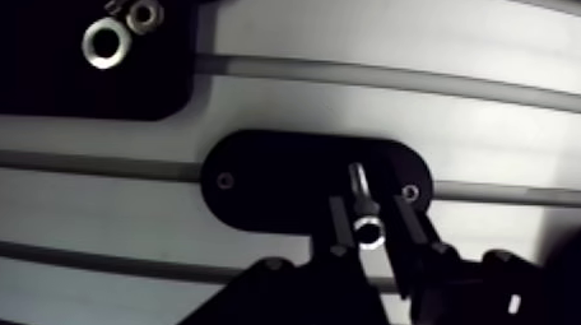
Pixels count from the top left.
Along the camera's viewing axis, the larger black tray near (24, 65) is twenty centimetres out.
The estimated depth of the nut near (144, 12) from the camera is twenty centimetres.
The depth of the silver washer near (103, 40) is twenty centimetres.
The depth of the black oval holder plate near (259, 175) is twenty-one centimetres.
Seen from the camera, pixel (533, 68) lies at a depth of twenty-two centimetres.
